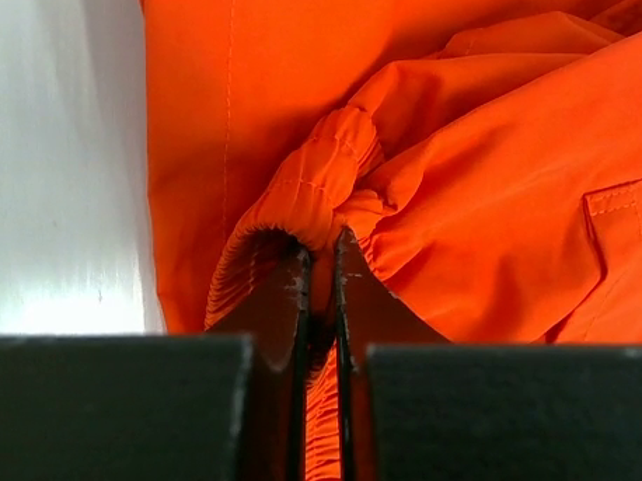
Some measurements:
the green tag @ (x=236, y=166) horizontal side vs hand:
No green tag in view.
